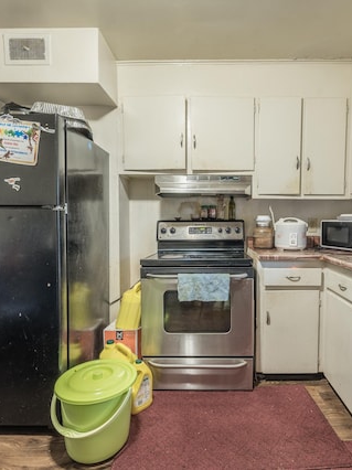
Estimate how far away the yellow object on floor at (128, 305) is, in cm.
192.3
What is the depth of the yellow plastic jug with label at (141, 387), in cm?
167.2
